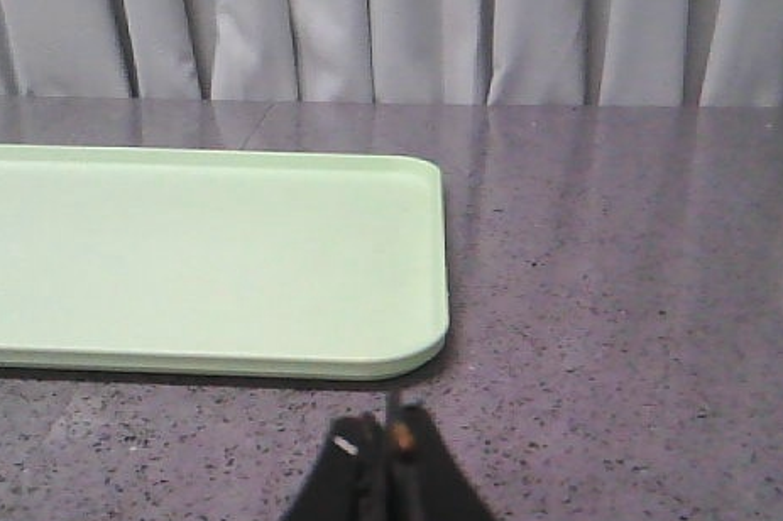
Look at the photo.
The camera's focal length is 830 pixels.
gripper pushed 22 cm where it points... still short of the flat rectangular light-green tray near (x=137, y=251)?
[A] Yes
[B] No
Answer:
[A]
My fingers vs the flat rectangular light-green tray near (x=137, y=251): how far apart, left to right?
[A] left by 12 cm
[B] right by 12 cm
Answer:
[A]
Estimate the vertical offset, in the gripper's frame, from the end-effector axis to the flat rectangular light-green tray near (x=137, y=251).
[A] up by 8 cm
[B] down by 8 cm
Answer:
[B]
